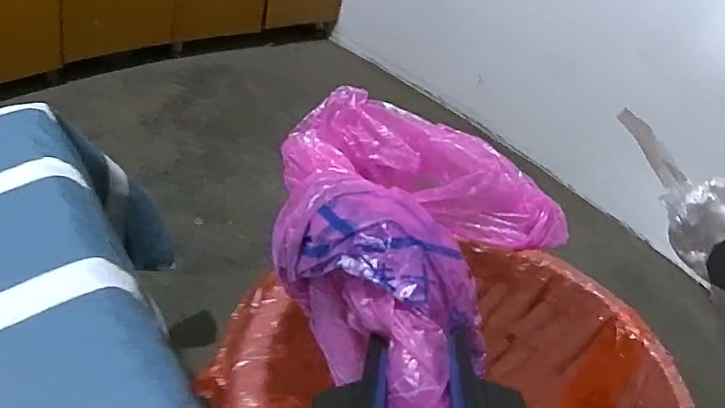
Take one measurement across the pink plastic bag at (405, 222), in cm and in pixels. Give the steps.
Physical size ~ 7.3 cm
Endpoints: (326, 356), (460, 132)
Size in the image = sqrt((460 - 326)**2 + (356 - 132)**2) = 261 px
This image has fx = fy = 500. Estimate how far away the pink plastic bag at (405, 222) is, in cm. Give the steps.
Depth = focal length * physical size / size in the image = 500 * 7.3 / 261 = 14.0 cm
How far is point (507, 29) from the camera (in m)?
1.513
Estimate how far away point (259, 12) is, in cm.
174.6
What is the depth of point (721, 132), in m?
1.149
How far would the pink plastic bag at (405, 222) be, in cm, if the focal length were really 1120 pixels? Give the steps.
Depth = focal length * physical size / size in the image = 1120 * 7.3 / 261 = 31.3 cm
